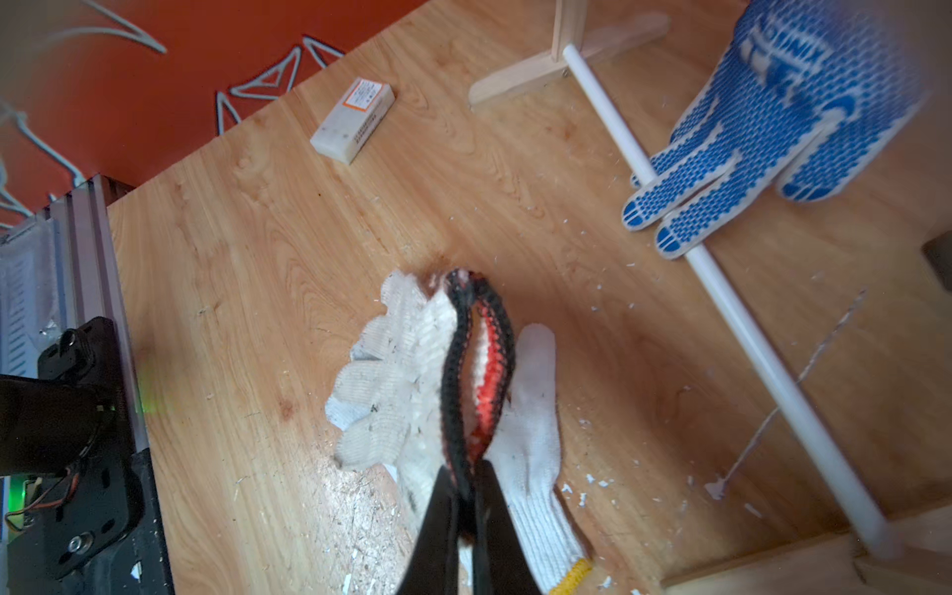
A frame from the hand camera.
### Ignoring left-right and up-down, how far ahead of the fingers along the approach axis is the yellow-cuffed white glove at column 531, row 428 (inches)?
About 4.3 inches.

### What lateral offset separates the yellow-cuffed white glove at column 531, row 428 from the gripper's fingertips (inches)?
1.8 inches to the right.

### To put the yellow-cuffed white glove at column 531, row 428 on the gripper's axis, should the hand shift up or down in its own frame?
Down.

